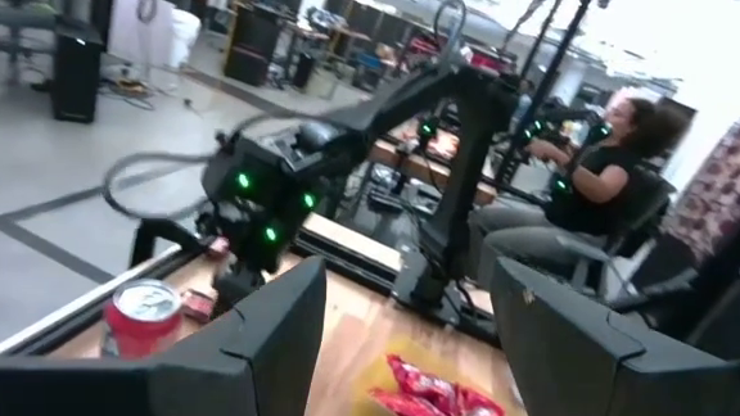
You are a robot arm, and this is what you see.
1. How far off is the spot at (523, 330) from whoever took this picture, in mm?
approximately 87 mm
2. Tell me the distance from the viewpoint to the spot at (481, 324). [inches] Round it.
approximately 29 in
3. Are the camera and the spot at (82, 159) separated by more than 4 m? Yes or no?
no
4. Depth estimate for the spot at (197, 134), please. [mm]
approximately 3548 mm
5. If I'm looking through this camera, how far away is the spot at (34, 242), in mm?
approximately 1786 mm
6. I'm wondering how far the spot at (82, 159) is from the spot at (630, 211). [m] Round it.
approximately 3.06 m
